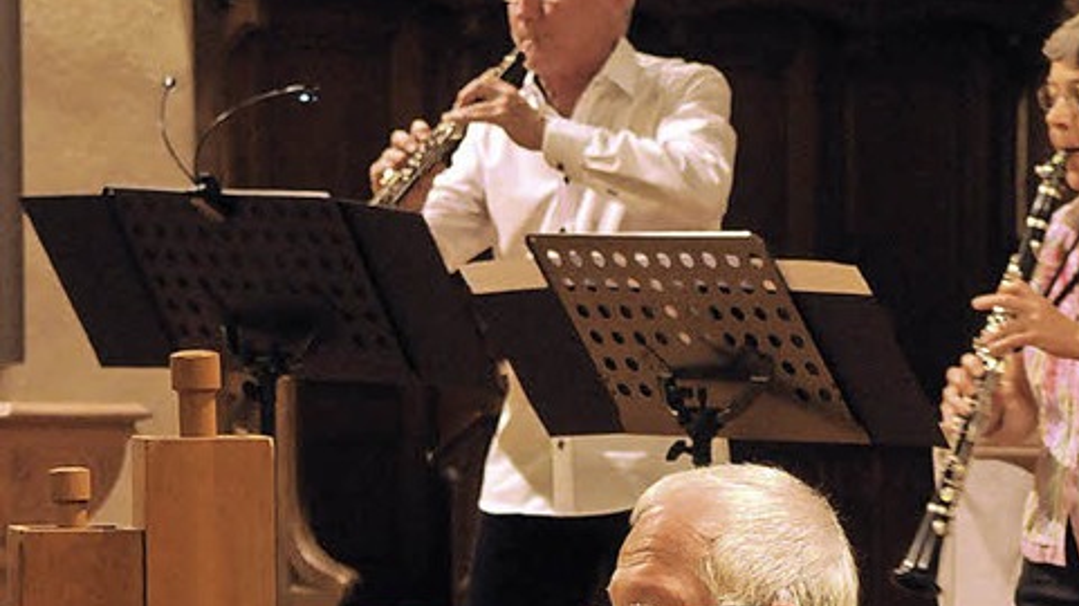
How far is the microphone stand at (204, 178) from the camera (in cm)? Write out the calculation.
Edges: (158, 100), (318, 100)
Physical size: about 23.3 cm
Size in the image = 318 - 158 = 160 px
Focal length: about 6870 px
Distance from the camera = focal length * physical size / size in the image = 6870 * 23.3 / 160 = 1000.4 cm
